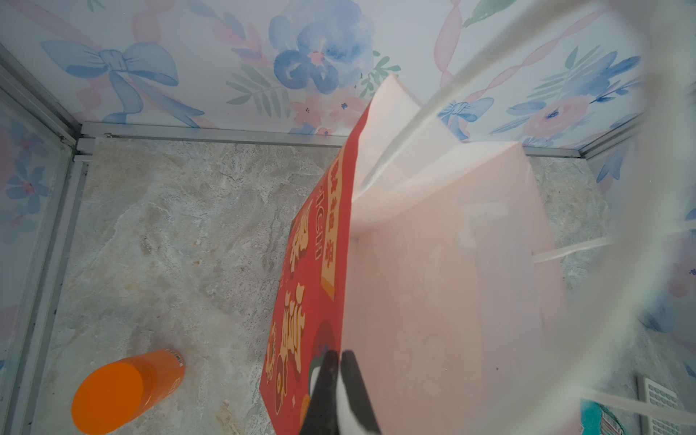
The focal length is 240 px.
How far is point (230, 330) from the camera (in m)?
0.339
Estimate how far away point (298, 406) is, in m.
0.118
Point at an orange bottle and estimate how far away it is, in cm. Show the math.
Pixel: (124, 387)
Edge pixels: (112, 362), (141, 413)
Span in pixels = √((141 − 112)² + (413 − 362)²) = 59 px
Real span ≈ 5.0 cm
Depth = focal length × real span / span in pixels = 240 × 5.0 / 59 = 20.3 cm
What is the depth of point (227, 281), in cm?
35.9
